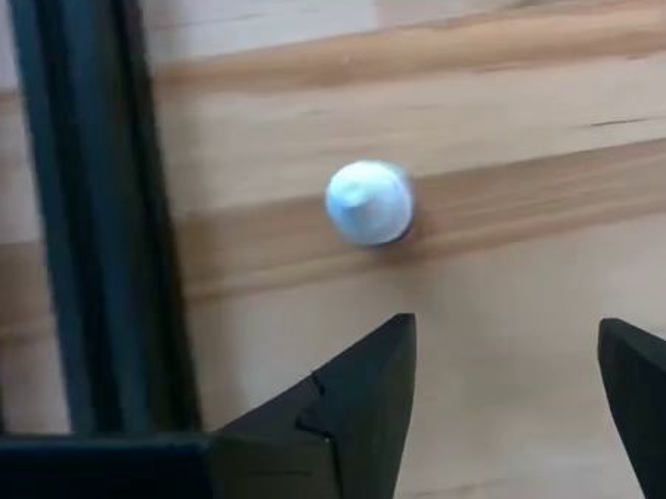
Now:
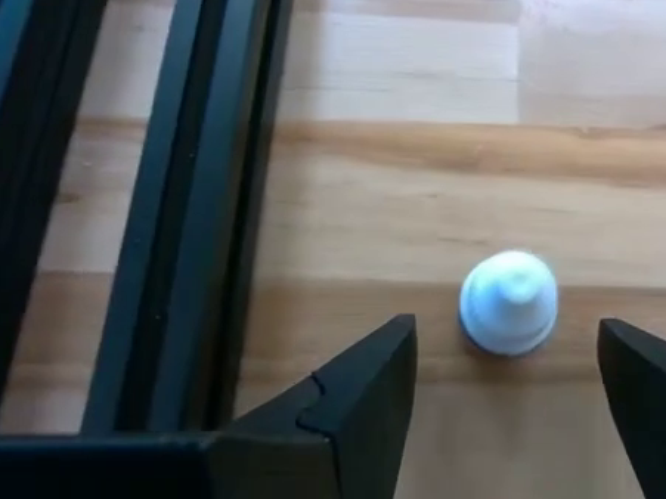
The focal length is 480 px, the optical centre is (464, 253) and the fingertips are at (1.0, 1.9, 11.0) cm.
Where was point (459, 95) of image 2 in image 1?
[319, 8]
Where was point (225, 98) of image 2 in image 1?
[86, 48]
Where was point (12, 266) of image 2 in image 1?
out of view
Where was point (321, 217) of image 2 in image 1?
[216, 152]
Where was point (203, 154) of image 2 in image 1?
[83, 113]
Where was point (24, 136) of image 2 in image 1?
out of view
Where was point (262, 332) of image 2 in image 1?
[193, 260]
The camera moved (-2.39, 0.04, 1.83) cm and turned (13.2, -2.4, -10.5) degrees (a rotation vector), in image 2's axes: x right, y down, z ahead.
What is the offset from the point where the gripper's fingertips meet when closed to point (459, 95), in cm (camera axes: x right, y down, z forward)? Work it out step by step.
Match in image 1: (319, 8)
Lens distortion: small
With the camera's turn undone = (319, 8) rotated by (-13.2, 2.4, 10.5) degrees = (385, 118)
Disparity in x = 385 - 459 = -74 px
Pixels from centre = 385 - 464 = -79 px
Depth = (focal length × move right - pixels from centre × move ahead) / disparity = (480 × (-2.39) - (-79) × 1.83) / (-74) = (-1147.2 - (-144.57)) / (-74) = -1002.63 / (-74) = 13.5 cm
Right of the camera = (x - centre x) × depth / focal length = (459 - 464) × 13.5 / 480 = -0.1 cm
Down from the camera = (y - centre y) × depth / focal length = (95 - 253) × 13.5 / 480 = -4.4 cm
From the fingertips = (right, down, depth) - fingertips = (-0.1, -4.4, 13.5) - (1.0, 1.9, 11.0) = (-1.1, -6.3, 2.5) cm
Would closing now pinch that exact spot? no
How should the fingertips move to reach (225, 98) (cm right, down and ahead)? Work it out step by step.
Match in image 1: (86, 48)
Lens distortion: small
With the camera's turn undone = (86, 48) rotated by (-13.2, 2.4, 10.5) degrees = (174, 117)
Disparity in x = 174 - 225 = -51 px
Pixels from centre = 174 - 464 = -290 px
Depth = (focal length × move right - pixels from centre × move ahead) / disparity = (480 × (-2.39) - (-290) × 1.83) / (-51) = (-1147.2 - (-530.7)) / (-51) = -616.5 / (-51) = 12.1 cm
Right of the camera = (x - centre x) × depth / focal length = (225 - 464) × 12.1 / 480 = -6.0 cm
Down from the camera = (y - centre y) × depth / focal length = (98 - 253) × 12.1 / 480 = -3.9 cm
From the fingertips = (right, down, depth) - fingertips = (-6.0, -3.9, 12.1) - (1.0, 1.9, 11.0) = (-7.0, -5.8, 1.1) cm
Would closing now pinch that exact spot? no
